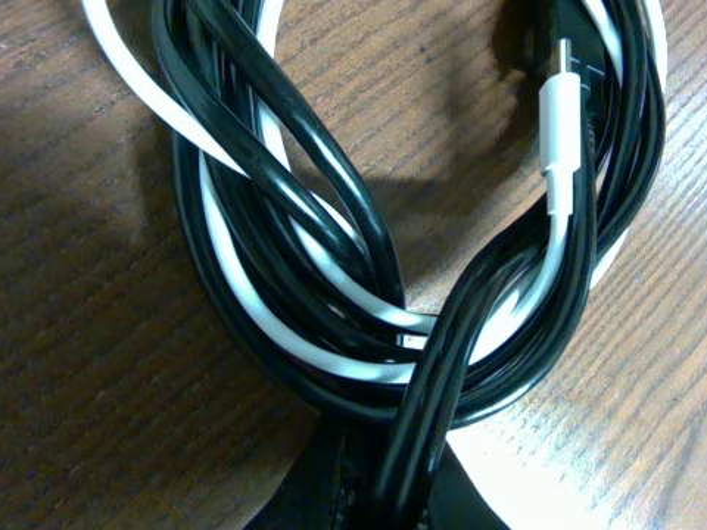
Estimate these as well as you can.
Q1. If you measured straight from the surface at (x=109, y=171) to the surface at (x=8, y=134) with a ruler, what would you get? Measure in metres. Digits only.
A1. 0.014

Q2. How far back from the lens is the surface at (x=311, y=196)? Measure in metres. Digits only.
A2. 0.077

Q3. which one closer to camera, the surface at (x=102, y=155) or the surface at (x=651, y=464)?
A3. surface at (x=102, y=155)

